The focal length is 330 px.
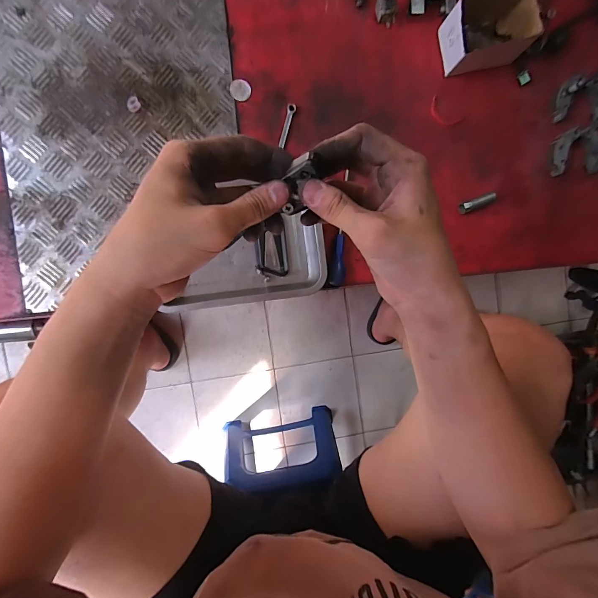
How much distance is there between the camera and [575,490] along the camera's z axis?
0.86 meters

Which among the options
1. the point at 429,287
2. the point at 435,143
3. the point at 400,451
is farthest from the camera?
the point at 435,143

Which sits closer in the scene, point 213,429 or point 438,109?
point 438,109

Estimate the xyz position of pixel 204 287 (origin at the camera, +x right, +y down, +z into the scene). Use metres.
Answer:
(-0.176, -0.020, 0.601)

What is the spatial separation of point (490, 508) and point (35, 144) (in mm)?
806

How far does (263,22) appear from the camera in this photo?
596mm

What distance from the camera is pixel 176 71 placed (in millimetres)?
583

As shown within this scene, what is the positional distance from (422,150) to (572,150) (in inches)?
11.66

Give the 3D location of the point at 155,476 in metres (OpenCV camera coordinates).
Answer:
(-0.148, 0.183, 0.329)

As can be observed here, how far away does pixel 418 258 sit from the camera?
19.7cm

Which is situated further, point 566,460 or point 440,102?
point 566,460

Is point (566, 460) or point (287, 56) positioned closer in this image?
point (287, 56)

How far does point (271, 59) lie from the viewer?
0.60 metres

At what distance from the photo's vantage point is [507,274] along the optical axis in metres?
0.86

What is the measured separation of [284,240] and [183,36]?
39.5 centimetres

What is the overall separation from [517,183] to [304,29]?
495 millimetres

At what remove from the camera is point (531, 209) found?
652mm

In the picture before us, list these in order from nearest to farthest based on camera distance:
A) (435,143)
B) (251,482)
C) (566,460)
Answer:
(251,482)
(435,143)
(566,460)

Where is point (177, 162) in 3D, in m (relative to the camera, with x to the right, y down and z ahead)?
(-0.072, -0.080, 0.192)

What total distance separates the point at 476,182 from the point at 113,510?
2.464 ft

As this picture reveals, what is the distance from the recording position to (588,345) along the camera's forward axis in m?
0.83

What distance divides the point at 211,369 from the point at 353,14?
777 millimetres

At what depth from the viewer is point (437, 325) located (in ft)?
0.73
